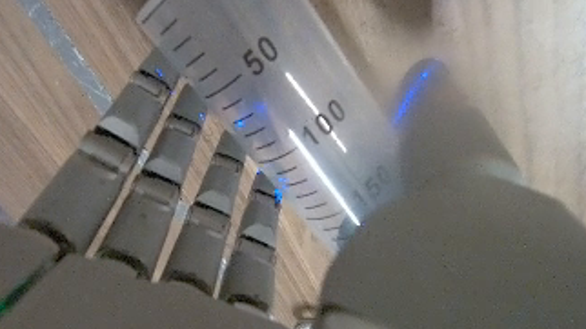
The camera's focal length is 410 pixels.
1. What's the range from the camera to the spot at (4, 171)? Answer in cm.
Maybe 32.9 centimetres.
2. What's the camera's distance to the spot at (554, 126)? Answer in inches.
6.5 inches.
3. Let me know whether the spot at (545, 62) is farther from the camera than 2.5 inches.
Yes.
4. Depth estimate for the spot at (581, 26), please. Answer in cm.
Somewhere near 14.2 centimetres.
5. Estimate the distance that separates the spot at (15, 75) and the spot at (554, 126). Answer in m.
About 0.279 metres, straight-line.
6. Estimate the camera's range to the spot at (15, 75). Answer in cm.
Its depth is about 23.5 centimetres.
